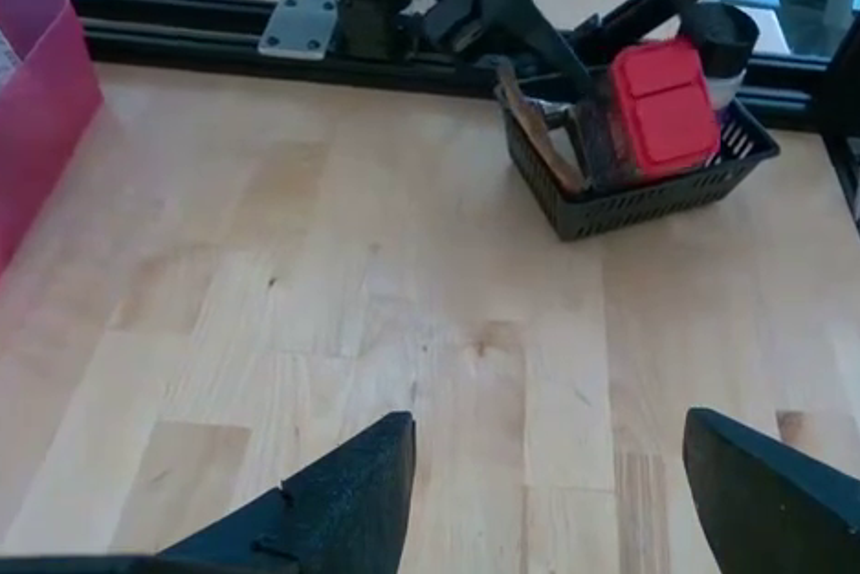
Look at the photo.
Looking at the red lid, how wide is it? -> 4.8 centimetres
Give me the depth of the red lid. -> 32.0 centimetres
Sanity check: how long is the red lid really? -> 6.9 centimetres
